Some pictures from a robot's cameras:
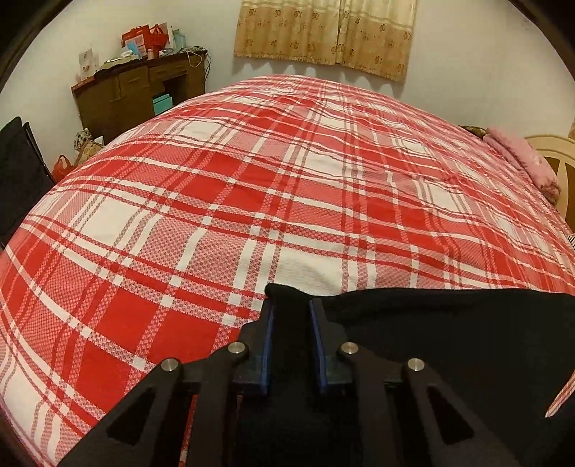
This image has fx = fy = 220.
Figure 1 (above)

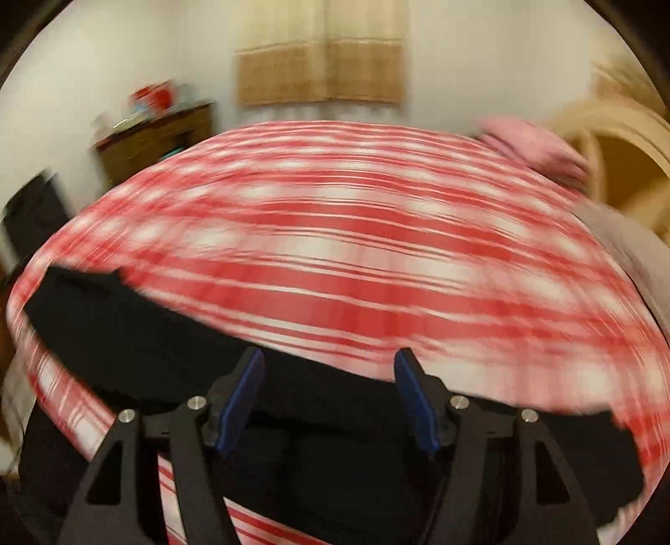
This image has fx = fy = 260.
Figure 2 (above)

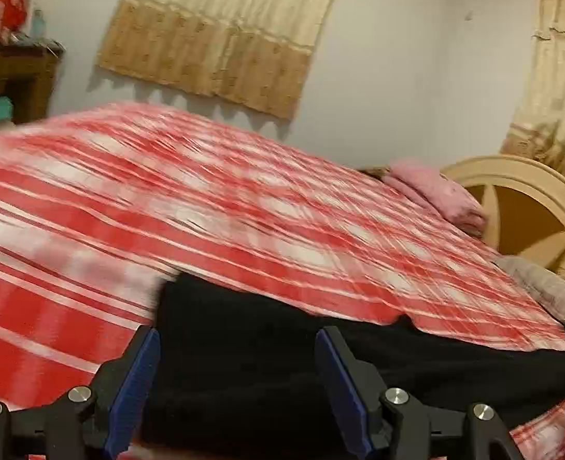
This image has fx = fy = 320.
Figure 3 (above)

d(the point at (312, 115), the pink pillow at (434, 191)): 49 in
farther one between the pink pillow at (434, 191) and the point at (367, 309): the pink pillow at (434, 191)
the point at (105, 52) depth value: 71 in
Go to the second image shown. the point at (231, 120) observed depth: 83 in
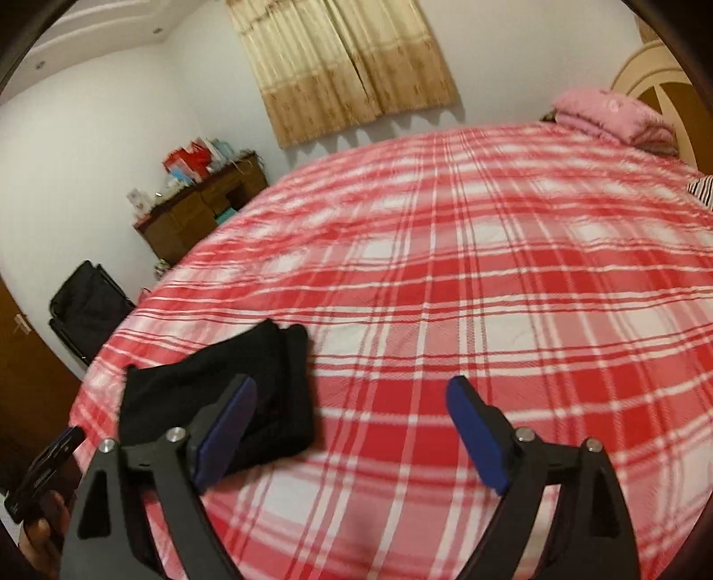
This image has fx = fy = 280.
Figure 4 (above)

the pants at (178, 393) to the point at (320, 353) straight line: 7 in
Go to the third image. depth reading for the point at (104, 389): 3 in
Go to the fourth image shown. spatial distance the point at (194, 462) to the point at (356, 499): 5 in
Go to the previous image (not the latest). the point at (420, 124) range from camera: 94 in
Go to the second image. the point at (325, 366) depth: 8 in
